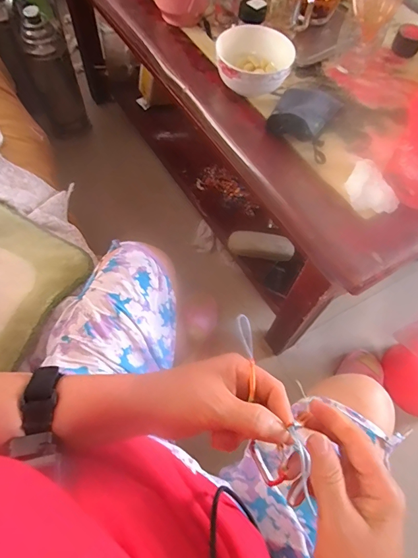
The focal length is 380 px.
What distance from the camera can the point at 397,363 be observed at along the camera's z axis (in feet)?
2.888

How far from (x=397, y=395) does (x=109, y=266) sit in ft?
2.325

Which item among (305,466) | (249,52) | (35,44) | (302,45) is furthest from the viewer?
(35,44)

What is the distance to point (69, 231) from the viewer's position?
0.647m

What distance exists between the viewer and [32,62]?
3.357 feet

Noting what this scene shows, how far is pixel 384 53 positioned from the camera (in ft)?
2.451

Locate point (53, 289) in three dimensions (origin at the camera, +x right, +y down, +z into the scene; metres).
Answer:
(-0.226, 0.015, 0.553)

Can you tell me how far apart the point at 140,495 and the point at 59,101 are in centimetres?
116.9

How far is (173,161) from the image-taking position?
1.064m

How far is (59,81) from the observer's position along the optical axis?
3.575 feet

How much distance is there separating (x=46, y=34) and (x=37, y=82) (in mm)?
153

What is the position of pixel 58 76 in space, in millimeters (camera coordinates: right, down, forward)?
(-426, -573, 1074)

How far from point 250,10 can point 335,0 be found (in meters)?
0.207

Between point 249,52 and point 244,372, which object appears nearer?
point 244,372

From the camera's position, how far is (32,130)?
71.6 cm

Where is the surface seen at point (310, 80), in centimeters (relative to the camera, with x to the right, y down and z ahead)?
(18.8, -36.8, 70.2)

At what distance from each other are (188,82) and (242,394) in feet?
1.933

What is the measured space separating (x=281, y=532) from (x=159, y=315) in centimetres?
29.0

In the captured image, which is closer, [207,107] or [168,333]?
[168,333]

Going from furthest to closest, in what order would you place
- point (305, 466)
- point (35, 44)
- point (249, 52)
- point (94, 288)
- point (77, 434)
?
point (35, 44) → point (249, 52) → point (94, 288) → point (77, 434) → point (305, 466)

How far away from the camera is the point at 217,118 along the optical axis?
2.259 feet

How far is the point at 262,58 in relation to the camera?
66.7 cm

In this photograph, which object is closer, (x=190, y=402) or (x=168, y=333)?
(x=190, y=402)
